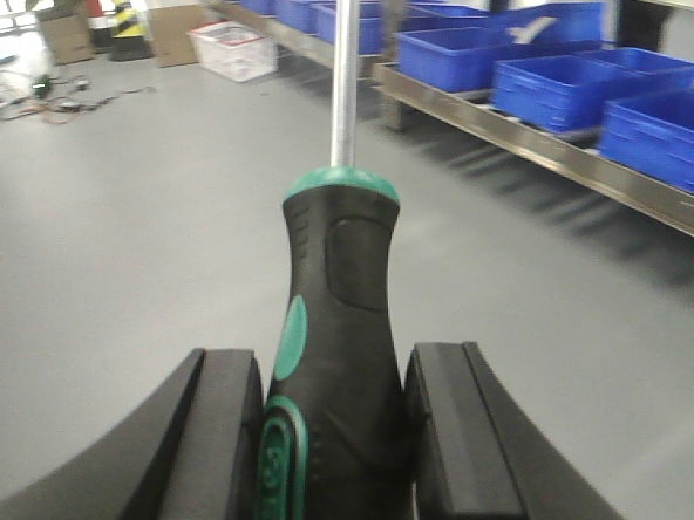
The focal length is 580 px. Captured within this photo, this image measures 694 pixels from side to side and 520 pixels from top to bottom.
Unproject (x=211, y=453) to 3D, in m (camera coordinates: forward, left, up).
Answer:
(0.083, 0.019, -0.028)

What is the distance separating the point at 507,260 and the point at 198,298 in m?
1.014

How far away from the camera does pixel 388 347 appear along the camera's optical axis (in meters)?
0.116

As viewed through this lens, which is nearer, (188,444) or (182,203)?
(188,444)

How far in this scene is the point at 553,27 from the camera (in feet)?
7.763

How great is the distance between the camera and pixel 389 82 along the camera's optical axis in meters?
2.424

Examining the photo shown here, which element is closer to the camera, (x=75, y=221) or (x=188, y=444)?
(x=188, y=444)

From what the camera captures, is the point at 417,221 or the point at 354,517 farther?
the point at 417,221

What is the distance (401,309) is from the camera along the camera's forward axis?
1760 mm

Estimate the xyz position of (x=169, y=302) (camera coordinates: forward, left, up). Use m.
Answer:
(1.814, 0.557, -0.134)

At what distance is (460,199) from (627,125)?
2.327ft

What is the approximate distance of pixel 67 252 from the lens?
2056 millimetres

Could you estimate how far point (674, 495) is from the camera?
1.266 metres

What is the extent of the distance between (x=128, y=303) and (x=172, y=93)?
189.5 cm

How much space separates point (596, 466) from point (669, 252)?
941 mm

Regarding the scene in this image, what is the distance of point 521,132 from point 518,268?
45.5 cm

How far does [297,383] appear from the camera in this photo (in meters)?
0.104

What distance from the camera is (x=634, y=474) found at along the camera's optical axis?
1309 mm

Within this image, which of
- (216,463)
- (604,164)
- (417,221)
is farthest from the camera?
(417,221)

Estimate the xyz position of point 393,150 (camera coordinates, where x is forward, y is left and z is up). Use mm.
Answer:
(2624, -211, 500)

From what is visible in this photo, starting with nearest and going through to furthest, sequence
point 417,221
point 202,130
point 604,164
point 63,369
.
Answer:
point 63,369
point 604,164
point 417,221
point 202,130

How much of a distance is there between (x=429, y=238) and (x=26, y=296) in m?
1.355

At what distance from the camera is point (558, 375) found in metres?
1.542
